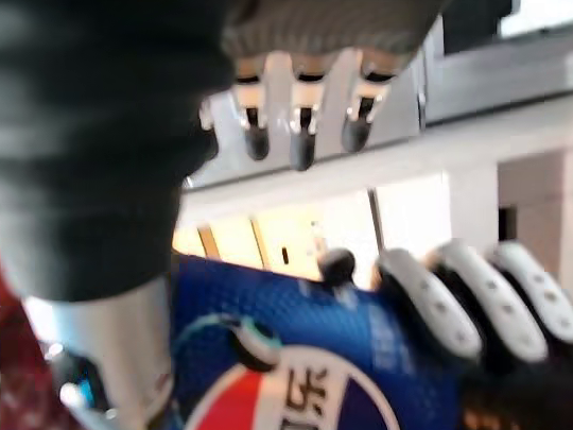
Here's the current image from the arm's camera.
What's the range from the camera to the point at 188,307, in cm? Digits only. 8.4
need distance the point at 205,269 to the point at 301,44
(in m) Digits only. 0.061
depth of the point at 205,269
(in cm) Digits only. 9.2
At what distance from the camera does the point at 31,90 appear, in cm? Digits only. 4.0
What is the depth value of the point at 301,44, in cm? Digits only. 7.9
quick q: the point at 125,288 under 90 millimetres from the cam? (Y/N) Y
